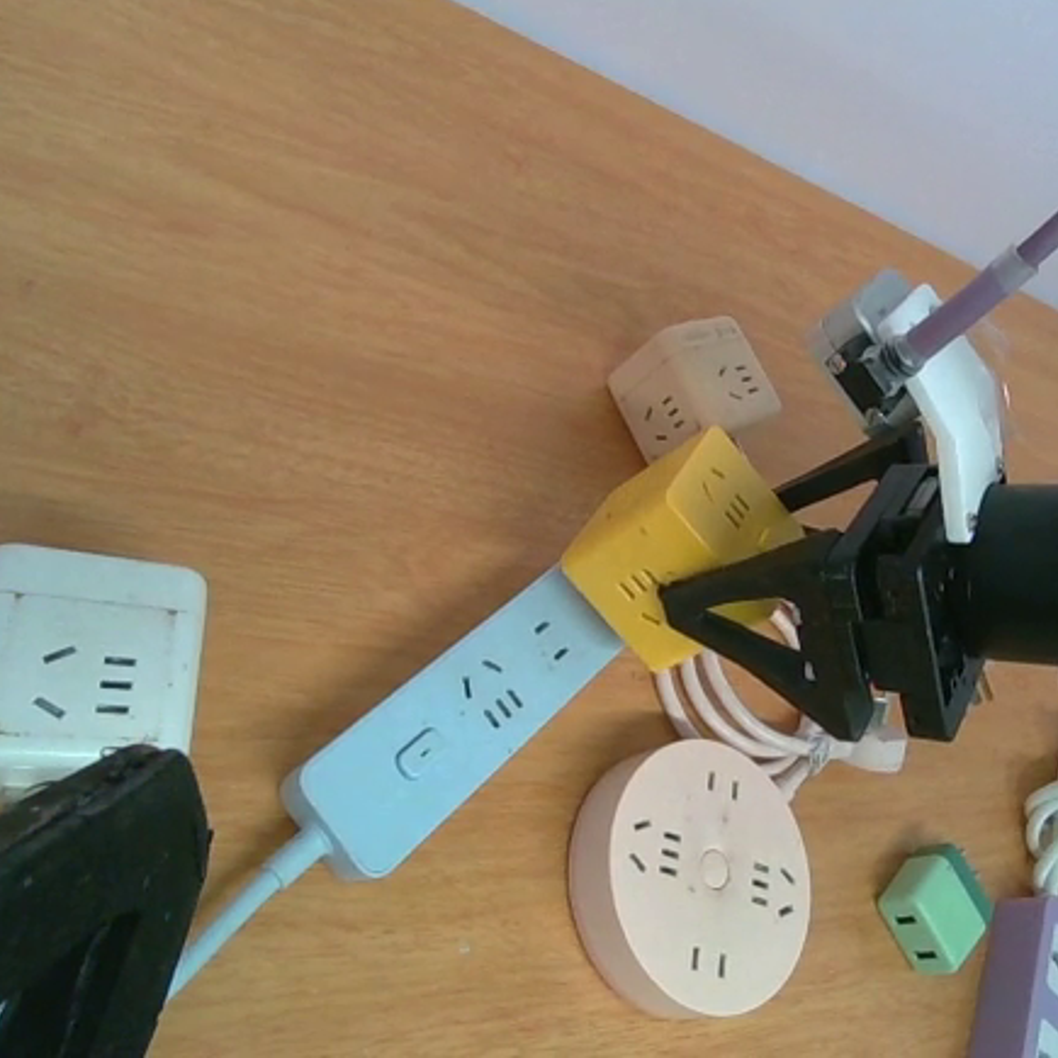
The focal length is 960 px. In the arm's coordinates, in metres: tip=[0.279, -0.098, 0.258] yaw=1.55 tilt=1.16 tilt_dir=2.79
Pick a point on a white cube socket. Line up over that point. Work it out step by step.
White cube socket: pixel (79, 645)
Where the gripper would land: (108, 988)
Gap right in the picture ≈ -0.041 m
Gap up in the picture ≈ 0.072 m
Picture right, in the arm's axes = (cos(yaw), sin(yaw)) = (cos(1.55), sin(1.55)) = (0.021, 1.000)
Picture up, in the arm's axes = (-sin(yaw), cos(yaw)) = (-1.000, 0.021)
Move = gap right · picture right + gap up · picture up = -0.041 · (0.021, 1.000) + 0.072 · (-1.000, 0.021) = (-0.073, -0.039) m
New position = tip + move = (0.279, -0.098) + (-0.073, -0.039) = (0.206, -0.137) m
Distance to move = √((-0.073)² + (-0.039)²) = 0.083 m
Lined up before moving (within 0.02 m)? 0.083 ≥ 0.02, so no
